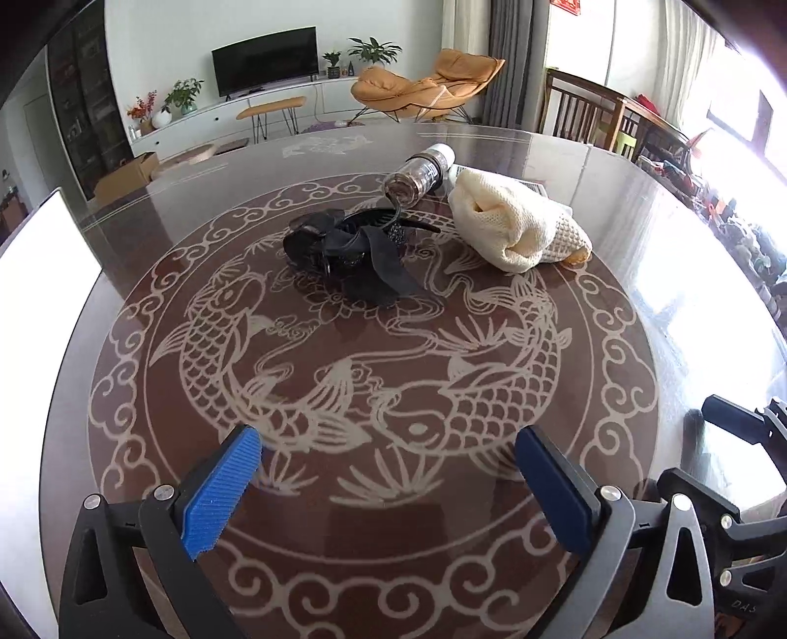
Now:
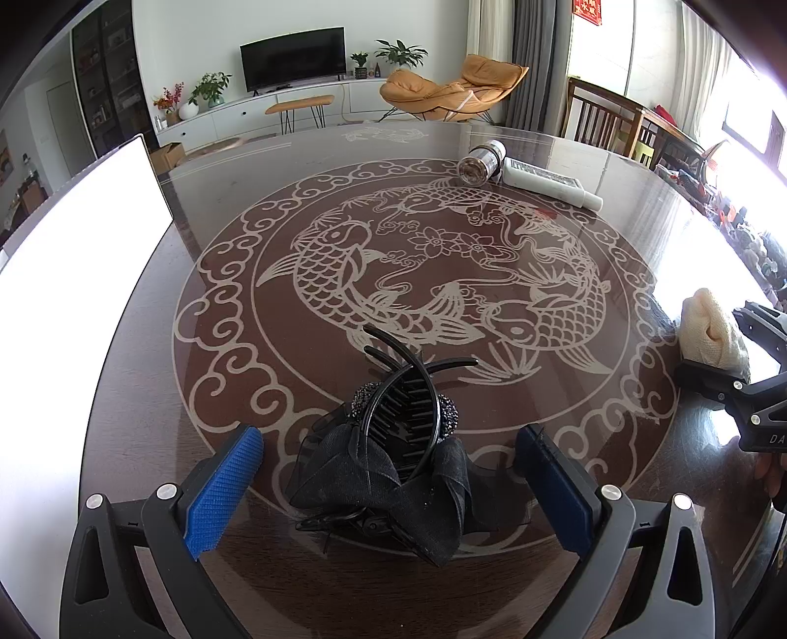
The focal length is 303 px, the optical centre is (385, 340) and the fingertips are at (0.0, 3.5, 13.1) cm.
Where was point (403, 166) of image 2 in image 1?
[329, 187]
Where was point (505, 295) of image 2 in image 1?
[412, 374]
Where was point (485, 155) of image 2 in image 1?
[421, 166]
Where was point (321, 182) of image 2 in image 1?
[235, 217]
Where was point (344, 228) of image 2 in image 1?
[239, 284]
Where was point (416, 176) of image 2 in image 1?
[340, 199]
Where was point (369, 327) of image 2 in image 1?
[240, 426]
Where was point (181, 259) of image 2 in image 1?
[101, 324]
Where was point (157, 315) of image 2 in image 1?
[78, 391]
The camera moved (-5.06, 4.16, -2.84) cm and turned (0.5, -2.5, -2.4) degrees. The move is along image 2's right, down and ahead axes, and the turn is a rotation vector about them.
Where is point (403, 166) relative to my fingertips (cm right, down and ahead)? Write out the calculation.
In image 1: (329, 187)
Lens distortion: too large to triangulate
Depth ≈ 26.6 cm
Right of the camera ≈ 1.8 cm
Down from the camera ≈ -17.3 cm
Offset = (right, down, depth) − fingertips = (1.8, -17.3, 26.6) − (0.0, 3.5, 13.1) = (1.8, -20.8, 13.5) cm
Would closing now pinch that exact spot? no
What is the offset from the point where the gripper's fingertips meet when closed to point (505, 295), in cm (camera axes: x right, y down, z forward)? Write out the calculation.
In image 1: (412, 374)
Lens distortion: small
Without the rotation = (412, 374) rotated by (-0.5, 2.5, 2.4) degrees = (424, 378)
Shift in y = 378 − 295 = 83 px
Pixels from centre = 378 − 340 = 38 px
Depth = (focal length × move down − pixels from centre × move ahead) / shift = (303 × 4.16 − 38 × (-2.84)) / 83 = (1260.48 − (-107.92)) / 83 = 1368.4 / 83 = 16.5 cm
Right of the camera ≈ 7.0 cm
Down from the camera ≈ -2.6 cm
Offset = (right, down, depth) − fingertips = (7.0, -2.6, 16.5) − (0.0, 3.5, 13.1) = (7.0, -6.1, 3.4) cm
Would closing now pinch that exact spot? no
